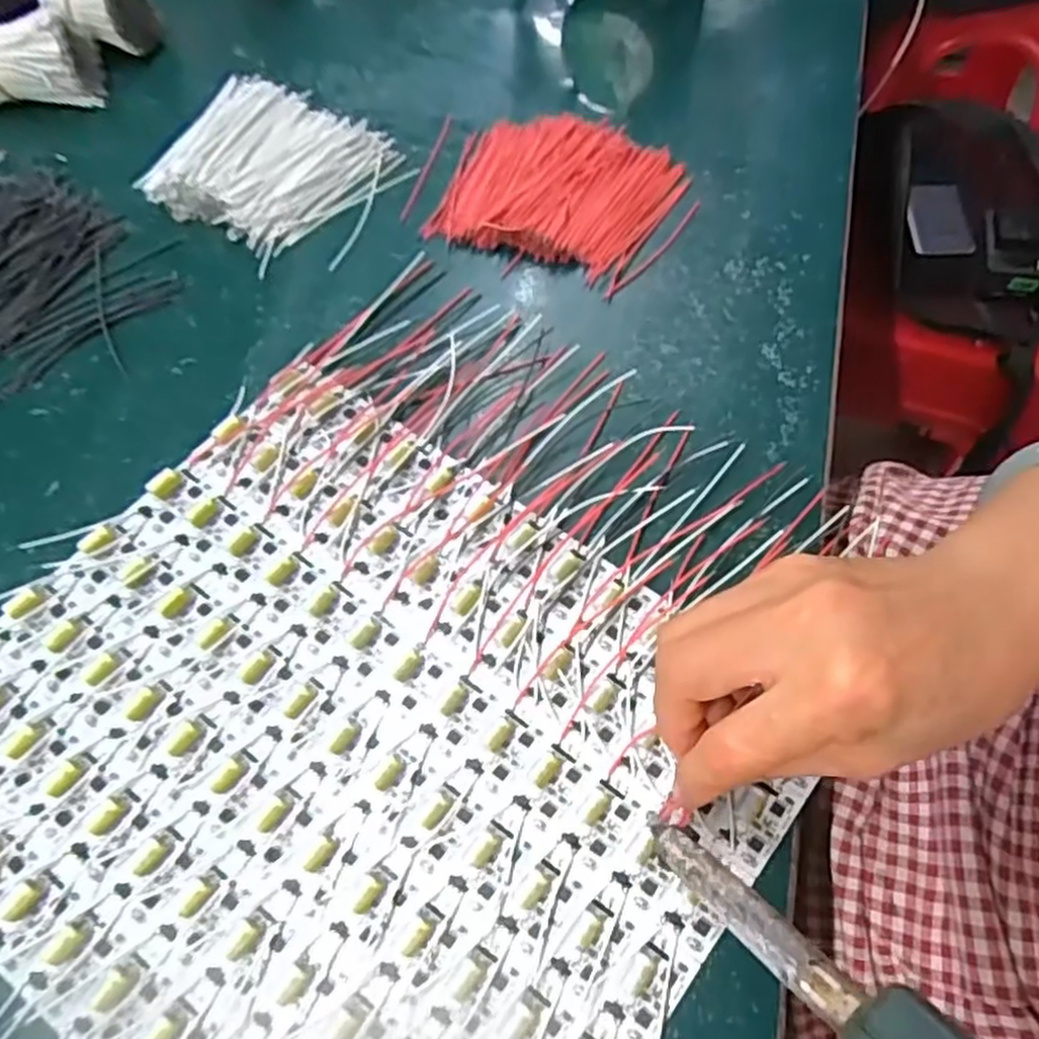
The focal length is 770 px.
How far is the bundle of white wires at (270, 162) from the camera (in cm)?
39.1
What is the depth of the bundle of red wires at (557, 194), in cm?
38.9
